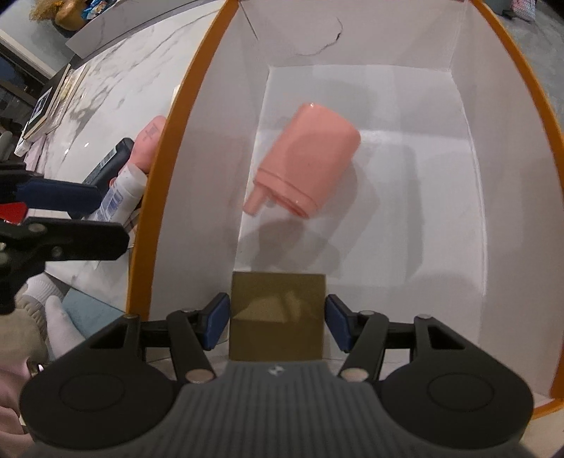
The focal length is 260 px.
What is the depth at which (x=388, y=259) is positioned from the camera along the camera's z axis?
186mm

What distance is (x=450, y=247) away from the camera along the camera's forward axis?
0.569 feet

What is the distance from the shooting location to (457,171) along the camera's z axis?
183 mm

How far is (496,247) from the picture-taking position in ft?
0.483

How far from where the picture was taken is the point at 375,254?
0.621 ft

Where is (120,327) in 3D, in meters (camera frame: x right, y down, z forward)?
(-0.054, 0.030, 0.075)

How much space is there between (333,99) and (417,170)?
0.347ft

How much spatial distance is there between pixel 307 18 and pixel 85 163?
38.0 centimetres

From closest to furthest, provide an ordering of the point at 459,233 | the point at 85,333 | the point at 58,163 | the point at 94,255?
the point at 94,255 → the point at 459,233 → the point at 85,333 → the point at 58,163

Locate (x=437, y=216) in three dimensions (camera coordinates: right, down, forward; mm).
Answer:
(124, -17, 181)

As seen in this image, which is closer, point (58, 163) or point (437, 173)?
point (437, 173)

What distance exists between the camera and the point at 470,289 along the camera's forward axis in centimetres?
16.2

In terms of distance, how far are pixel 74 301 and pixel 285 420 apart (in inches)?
14.30

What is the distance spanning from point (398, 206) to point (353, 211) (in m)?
0.037

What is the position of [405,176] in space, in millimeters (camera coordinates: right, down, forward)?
(102, -50, 195)

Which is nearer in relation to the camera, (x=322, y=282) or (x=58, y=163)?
(x=322, y=282)

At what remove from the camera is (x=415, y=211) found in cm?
18.7

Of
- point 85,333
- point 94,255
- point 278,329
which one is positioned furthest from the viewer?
point 85,333

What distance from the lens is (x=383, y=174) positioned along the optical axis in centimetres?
20.1

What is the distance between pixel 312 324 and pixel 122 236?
0.098 metres

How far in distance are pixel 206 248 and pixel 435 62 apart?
0.284m

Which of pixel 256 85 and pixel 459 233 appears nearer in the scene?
pixel 459 233

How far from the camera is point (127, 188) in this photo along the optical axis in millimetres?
216
